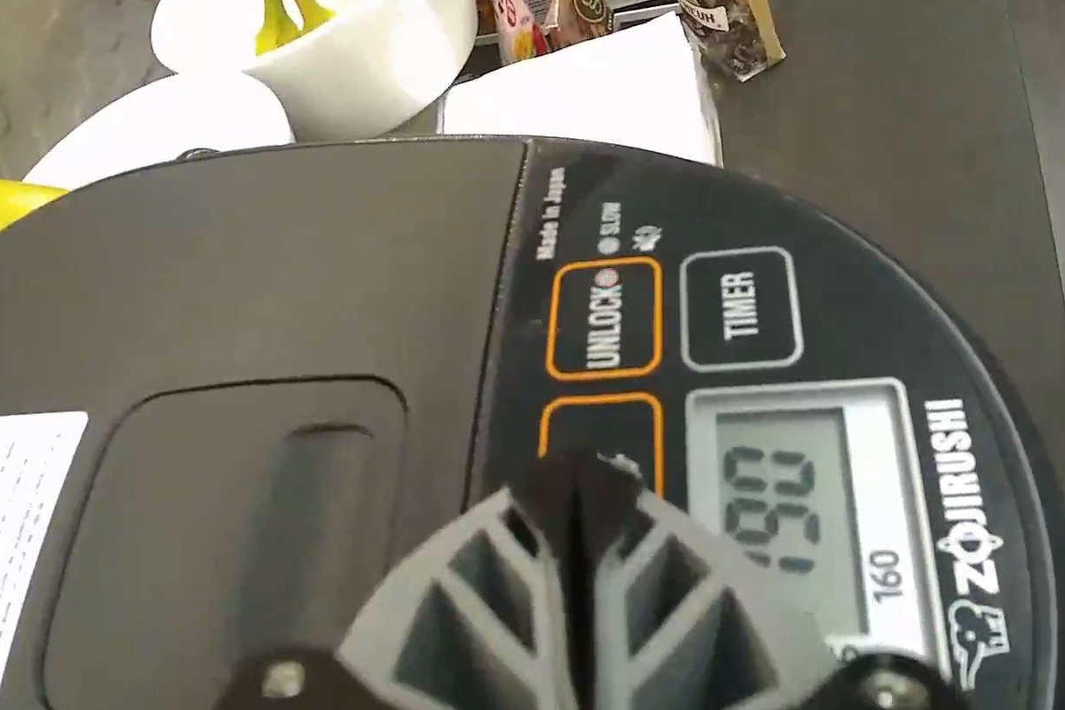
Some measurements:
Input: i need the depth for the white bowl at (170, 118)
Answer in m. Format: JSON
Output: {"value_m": 0.460}
